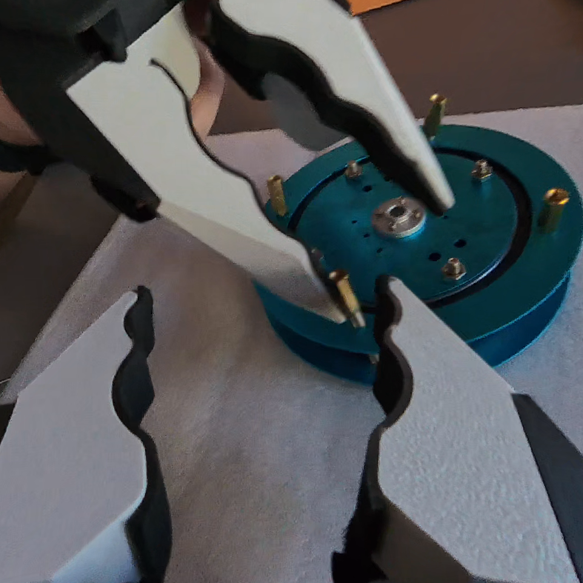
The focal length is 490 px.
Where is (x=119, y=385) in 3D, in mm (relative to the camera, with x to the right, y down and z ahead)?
(-34, 19, 92)

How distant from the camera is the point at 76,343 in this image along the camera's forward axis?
0.338 feet

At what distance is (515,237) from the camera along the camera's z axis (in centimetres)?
17.3

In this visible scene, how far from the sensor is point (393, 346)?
10.5cm

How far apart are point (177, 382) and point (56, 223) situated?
0.564 ft

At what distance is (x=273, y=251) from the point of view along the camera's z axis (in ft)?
0.466

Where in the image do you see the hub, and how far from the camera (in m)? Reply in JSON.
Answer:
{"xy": [397, 217], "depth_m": 0.186}

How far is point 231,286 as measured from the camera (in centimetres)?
22.4

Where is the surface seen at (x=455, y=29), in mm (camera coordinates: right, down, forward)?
(102, -162, 330)

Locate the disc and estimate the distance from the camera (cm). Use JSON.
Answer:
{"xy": [492, 225], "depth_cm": 17.6}

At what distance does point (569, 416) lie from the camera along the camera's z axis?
151 mm

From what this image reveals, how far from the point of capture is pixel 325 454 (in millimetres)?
161

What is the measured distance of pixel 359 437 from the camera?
0.162 meters
